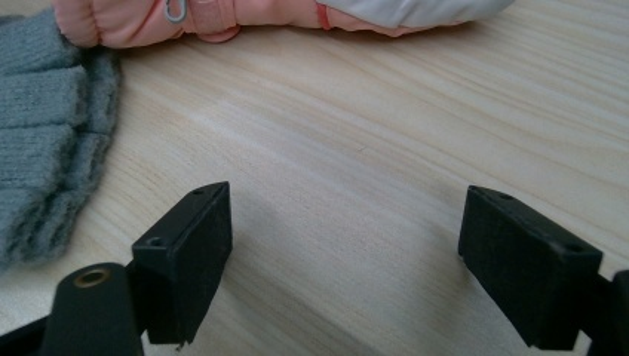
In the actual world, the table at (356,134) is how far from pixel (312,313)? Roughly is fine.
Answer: Approximately 7cm.
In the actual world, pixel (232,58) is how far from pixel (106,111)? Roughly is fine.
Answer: Approximately 6cm.
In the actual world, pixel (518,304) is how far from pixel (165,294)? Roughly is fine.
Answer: Approximately 7cm.
